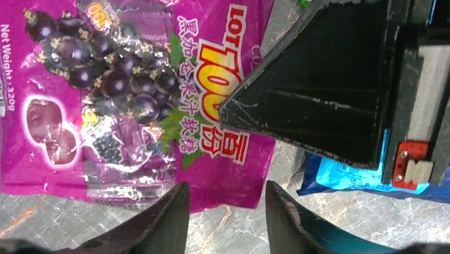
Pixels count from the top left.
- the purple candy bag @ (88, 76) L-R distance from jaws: left 7 cm
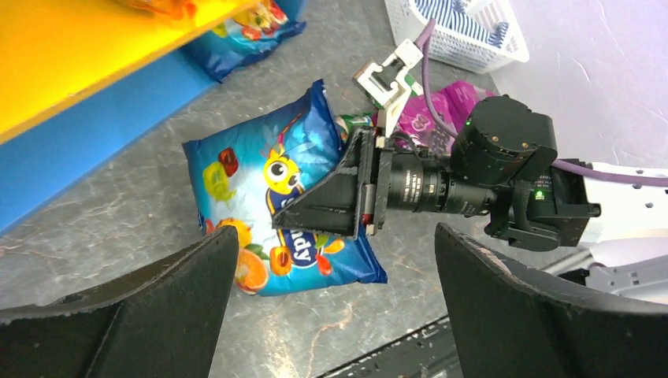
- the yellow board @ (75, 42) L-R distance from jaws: left 21 cm
